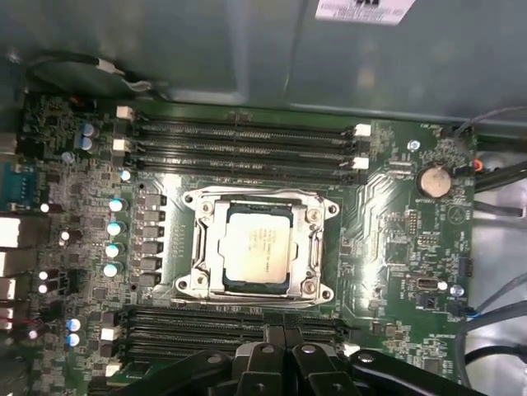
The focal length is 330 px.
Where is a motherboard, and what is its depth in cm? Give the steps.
Pixel: (202, 223)
Edge pixels: (31, 244), (469, 257)
Apparent size = √((469 − 31)² + (257 − 244)²) = 438 px
Physical size ≈ 28.9 cm
Depth = focal length × physical size ÷ apparent size = 330 × 28.9 ÷ 438 = 21.8 cm
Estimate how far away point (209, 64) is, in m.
0.170
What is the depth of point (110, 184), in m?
0.217
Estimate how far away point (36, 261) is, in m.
0.214
